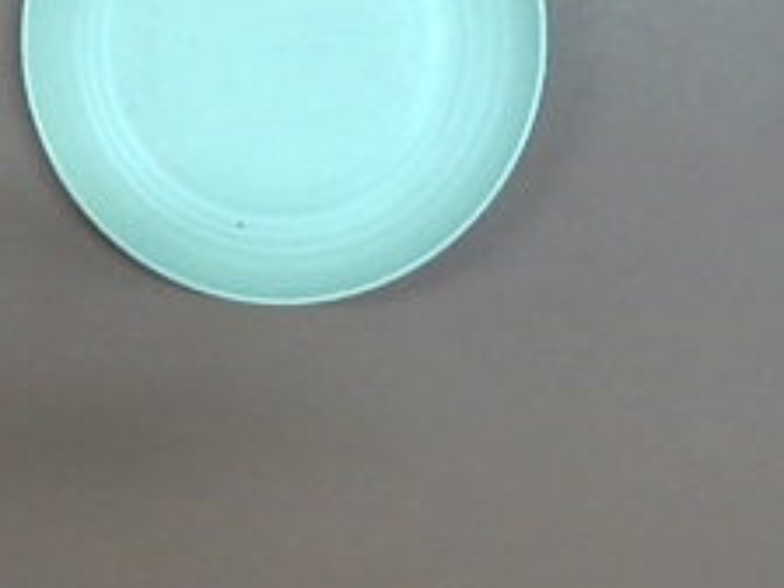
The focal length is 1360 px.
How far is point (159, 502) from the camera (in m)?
0.642
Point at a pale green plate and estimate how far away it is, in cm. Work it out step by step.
Location: (285, 5)
Opposite edges: (22, 38), (544, 38)
Apparent size = 544 - 22 = 522 px
Physical size ≈ 22.6 cm
Depth = focal length * physical size / apparent size = 1360 * 22.6 / 522 = 58.9 cm
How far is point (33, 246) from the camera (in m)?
0.620
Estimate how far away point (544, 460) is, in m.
0.633
